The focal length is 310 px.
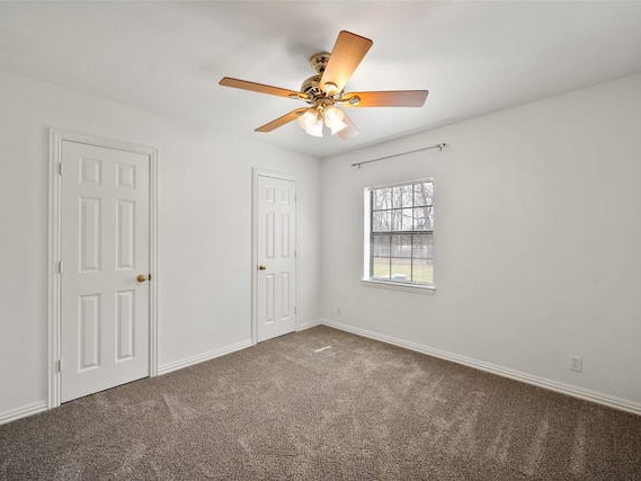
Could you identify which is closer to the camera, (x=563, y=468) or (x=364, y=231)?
(x=563, y=468)

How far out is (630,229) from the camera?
7.73 feet

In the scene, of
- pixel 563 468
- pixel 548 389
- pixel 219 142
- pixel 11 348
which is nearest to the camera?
pixel 563 468

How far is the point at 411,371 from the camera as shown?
301 centimetres

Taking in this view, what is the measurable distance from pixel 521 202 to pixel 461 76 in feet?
4.13

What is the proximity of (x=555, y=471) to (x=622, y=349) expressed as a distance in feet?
4.03

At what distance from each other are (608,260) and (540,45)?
166cm

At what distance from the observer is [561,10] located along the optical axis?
167 cm

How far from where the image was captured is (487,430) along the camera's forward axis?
2104 mm

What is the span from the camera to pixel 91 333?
2.53 m

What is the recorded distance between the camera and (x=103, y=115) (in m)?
2.58

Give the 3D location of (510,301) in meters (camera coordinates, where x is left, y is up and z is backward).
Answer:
(-1.73, -0.55, -2.91)

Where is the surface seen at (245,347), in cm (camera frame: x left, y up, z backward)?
(87, -123, -359)

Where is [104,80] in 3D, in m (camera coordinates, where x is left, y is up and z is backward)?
(1.62, 1.19, -2.30)

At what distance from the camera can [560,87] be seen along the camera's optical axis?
8.20 ft

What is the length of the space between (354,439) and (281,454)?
47 cm

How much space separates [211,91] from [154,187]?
1034 millimetres

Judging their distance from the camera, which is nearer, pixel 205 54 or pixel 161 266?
pixel 205 54

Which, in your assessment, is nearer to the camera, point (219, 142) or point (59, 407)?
point (59, 407)

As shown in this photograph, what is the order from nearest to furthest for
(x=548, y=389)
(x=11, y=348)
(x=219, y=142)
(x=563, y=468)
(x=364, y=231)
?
(x=563, y=468)
(x=11, y=348)
(x=548, y=389)
(x=219, y=142)
(x=364, y=231)

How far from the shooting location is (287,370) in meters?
3.03

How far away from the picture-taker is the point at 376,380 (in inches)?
111

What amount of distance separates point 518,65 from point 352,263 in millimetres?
2697
